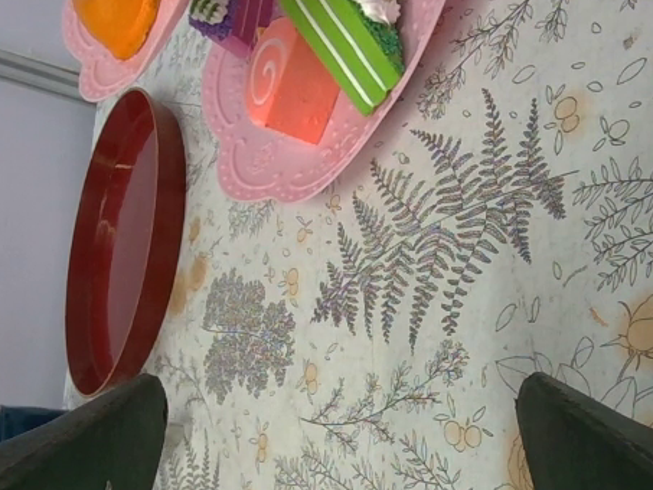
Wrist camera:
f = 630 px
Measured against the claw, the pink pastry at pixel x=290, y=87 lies left.
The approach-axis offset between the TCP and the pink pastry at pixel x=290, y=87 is 211 millimeters.
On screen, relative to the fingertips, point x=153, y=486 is lower.
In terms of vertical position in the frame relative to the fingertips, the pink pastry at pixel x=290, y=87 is further up.
